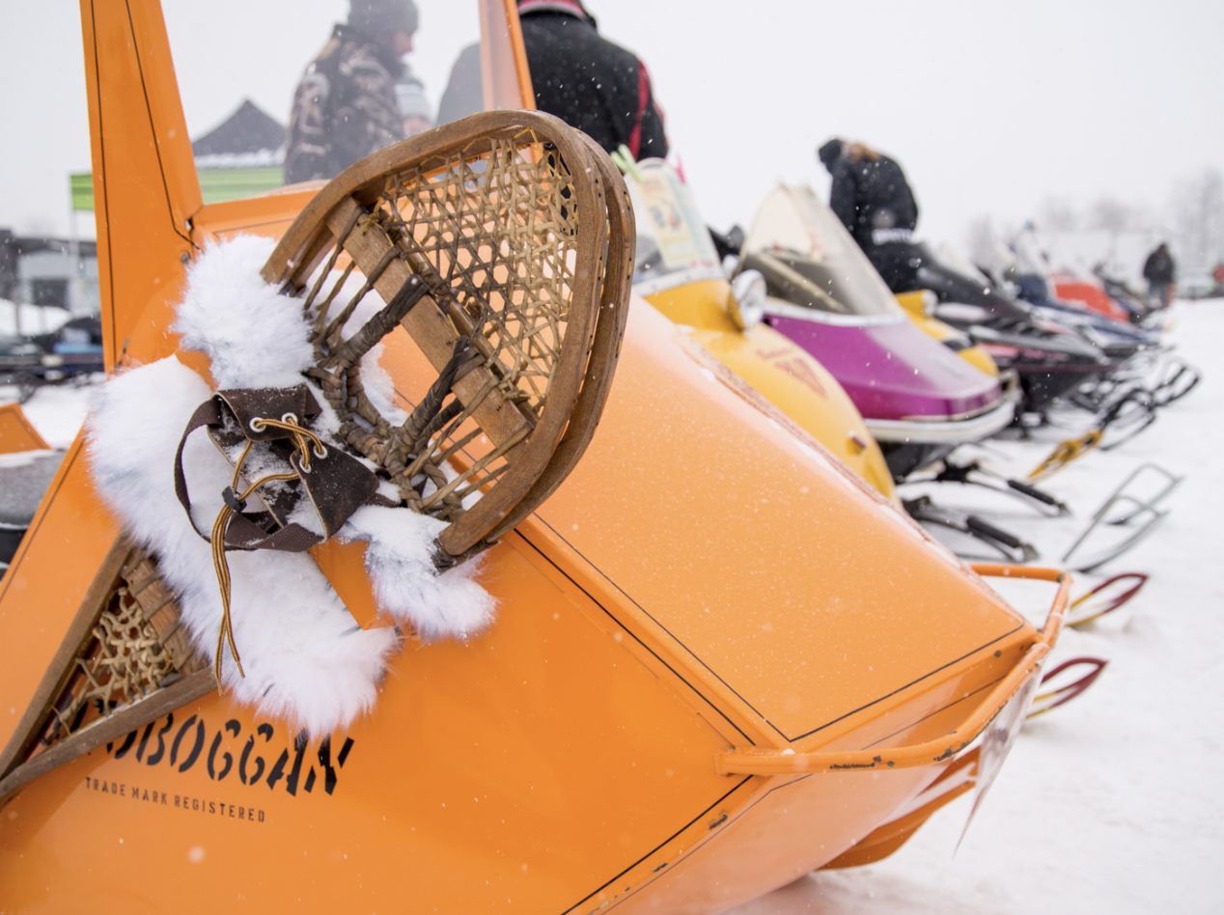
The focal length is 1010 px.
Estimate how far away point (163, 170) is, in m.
1.05
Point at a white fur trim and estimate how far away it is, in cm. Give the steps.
Position in the image: (267, 585)
Edge pixels: (190, 273), (366, 709)
Size in the image = √((366 − 190)² + (709 − 273)²) = 470 px
Actual size ≈ 44.0 cm
Distance = focal length × actual size ÷ size in the image = 1010 × 44.0 ÷ 470 = 94.6 cm
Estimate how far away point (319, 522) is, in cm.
89.5
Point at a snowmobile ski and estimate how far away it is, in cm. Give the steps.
Position in the image: (972, 529)
Edge pixels: (903, 500), (1040, 557)
Size in the image = √((1040 − 903)² + (557 − 500)²) = 148 px
Actual size ≈ 34.7 cm
Distance = focal length × actual size ÷ size in the image = 1010 × 34.7 ÷ 148 = 236.8 cm
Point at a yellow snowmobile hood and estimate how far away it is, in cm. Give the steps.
Position in the image: (779, 374)
Edge pixels: (674, 287), (896, 497)
Size in the image = √((896 − 674)² + (497 − 287)²) = 306 px
Actual size ≈ 58.0 cm
Distance = focal length × actual size ÷ size in the image = 1010 × 58.0 ÷ 306 = 191.4 cm
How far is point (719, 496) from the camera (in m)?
1.01
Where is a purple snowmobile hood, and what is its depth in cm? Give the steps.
Position in the image: (863, 329)
Edge pixels: (758, 211), (971, 439)
Size in the image = √((971 − 758)² + (439 − 211)²) = 312 px
Actual size ≈ 78.9 cm
Distance = focal length × actual size ÷ size in the image = 1010 × 78.9 ÷ 312 = 255.4 cm
